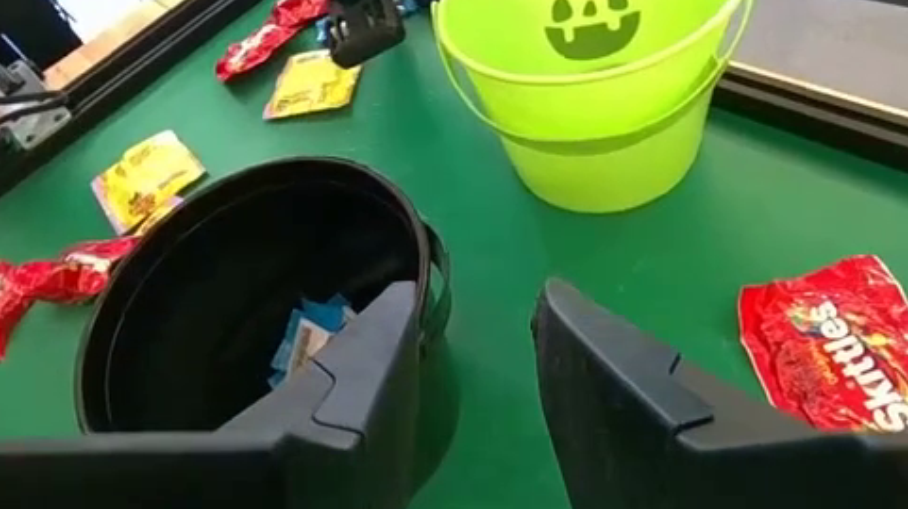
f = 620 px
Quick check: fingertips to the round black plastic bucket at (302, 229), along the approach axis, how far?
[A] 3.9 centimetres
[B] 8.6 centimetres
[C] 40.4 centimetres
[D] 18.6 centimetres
D
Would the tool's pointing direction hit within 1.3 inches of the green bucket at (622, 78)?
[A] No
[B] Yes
A
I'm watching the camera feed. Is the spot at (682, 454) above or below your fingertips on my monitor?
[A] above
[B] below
B
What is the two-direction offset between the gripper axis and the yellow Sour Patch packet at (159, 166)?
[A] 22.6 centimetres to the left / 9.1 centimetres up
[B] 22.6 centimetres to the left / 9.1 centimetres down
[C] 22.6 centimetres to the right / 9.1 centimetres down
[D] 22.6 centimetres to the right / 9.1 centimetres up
B
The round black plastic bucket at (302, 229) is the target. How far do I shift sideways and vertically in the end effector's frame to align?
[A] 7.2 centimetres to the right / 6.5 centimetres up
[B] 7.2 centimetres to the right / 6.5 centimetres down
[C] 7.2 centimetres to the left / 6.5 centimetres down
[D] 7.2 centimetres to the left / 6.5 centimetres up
C
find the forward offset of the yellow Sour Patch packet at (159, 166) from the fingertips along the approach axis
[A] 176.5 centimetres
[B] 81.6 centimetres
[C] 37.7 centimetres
C
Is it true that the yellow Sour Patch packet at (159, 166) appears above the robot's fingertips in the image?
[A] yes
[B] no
A
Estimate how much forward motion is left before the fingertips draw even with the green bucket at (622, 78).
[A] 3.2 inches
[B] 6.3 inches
B
